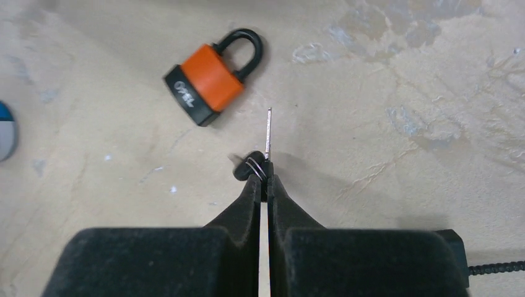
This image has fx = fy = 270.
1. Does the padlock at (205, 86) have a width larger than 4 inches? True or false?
False.
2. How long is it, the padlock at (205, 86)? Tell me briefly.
3 inches end to end.
